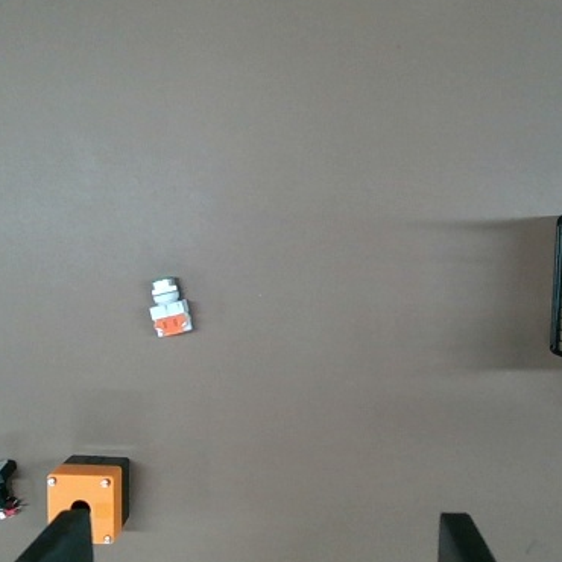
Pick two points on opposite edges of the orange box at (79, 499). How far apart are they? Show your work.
Real span ≈ 8.4 cm
Edge pixels: (47, 499), (128, 499)
Span in pixels = 128 - 47 = 81 px
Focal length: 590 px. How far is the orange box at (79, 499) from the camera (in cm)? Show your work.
Distance from the camera = focal length * real span / span in pixels = 590 * 8.4 / 81 = 61.2 cm
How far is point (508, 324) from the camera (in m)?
0.68
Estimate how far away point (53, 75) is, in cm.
63.9
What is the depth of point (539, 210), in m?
0.66
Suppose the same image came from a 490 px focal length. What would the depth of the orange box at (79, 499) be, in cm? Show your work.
Distance from the camera = focal length * real span / span in pixels = 490 * 8.4 / 81 = 50.8 cm
